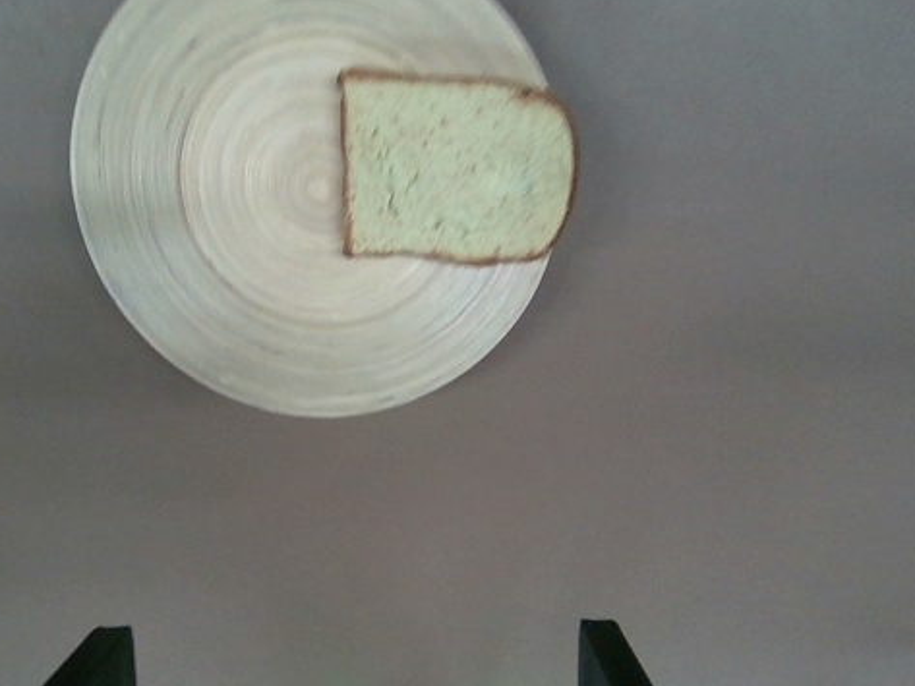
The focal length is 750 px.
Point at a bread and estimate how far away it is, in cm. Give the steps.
Position in the image: (459, 171)
Edge pixels: (343, 162), (575, 177)
Apparent span = sqrt((575 - 343)**2 + (177 - 162)**2) = 232 px
True span ~ 14.1 cm
Depth = focal length * true span / apparent span = 750 * 14.1 / 232 = 45.6 cm
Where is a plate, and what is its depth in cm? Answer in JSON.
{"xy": [219, 211], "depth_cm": 49.3}
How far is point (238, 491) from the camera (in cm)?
57.8
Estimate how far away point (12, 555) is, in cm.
59.6
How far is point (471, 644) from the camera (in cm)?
63.1
